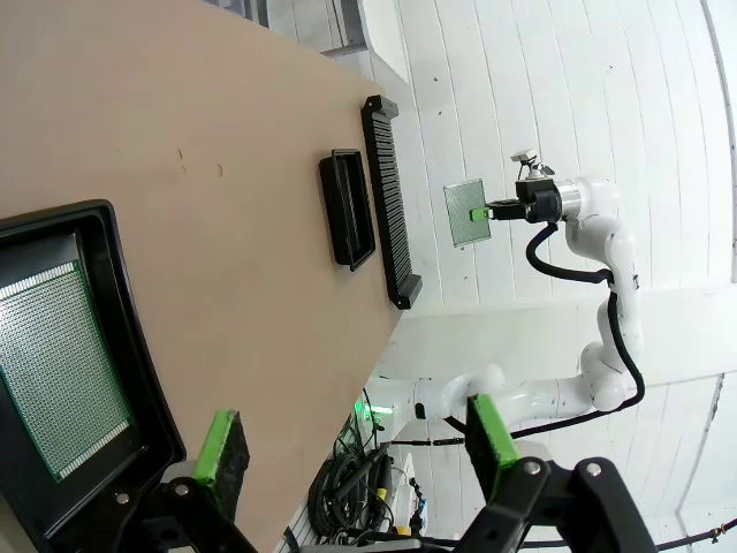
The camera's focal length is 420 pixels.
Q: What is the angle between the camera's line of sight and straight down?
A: 73°
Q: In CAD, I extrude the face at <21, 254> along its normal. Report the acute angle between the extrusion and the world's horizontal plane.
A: 87°
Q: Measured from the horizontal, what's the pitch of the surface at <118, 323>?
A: 85°
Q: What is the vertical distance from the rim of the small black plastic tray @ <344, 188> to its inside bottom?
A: 0.9 inches
